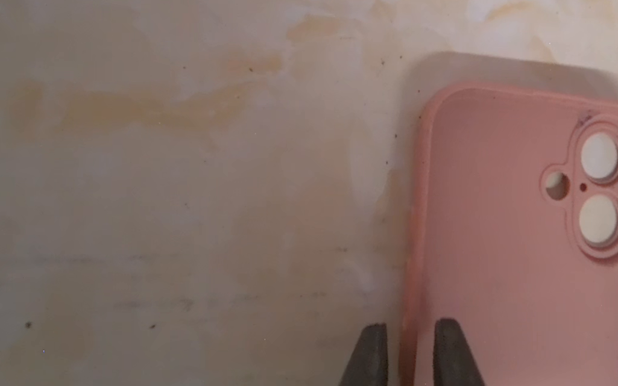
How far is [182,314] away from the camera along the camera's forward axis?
110 mm

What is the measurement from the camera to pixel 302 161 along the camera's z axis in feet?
0.352

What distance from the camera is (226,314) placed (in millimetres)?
110

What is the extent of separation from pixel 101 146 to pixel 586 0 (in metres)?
0.140

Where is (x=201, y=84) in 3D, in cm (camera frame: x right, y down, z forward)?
(-2.5, -2.6, 10.6)

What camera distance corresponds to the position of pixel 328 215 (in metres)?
0.108

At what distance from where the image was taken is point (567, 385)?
10.2 cm

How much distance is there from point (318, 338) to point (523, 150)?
0.231 ft

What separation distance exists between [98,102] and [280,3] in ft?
0.156

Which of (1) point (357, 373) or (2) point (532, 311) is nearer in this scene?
(1) point (357, 373)

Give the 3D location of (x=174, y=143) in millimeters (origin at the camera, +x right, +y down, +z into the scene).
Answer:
(-31, -12, 107)

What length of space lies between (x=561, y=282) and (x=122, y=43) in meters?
0.125

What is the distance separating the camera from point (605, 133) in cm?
10.3

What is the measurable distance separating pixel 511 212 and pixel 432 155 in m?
0.026

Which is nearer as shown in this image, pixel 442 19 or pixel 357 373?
pixel 357 373

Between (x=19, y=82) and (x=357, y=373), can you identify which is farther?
(x=19, y=82)

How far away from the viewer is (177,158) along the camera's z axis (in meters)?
0.107

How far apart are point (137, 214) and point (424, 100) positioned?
74 mm

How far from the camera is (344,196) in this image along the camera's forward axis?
10.8 centimetres

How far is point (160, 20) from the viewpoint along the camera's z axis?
0.105 meters

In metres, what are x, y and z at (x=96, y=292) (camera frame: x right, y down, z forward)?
(-0.045, 0.019, 0.109)
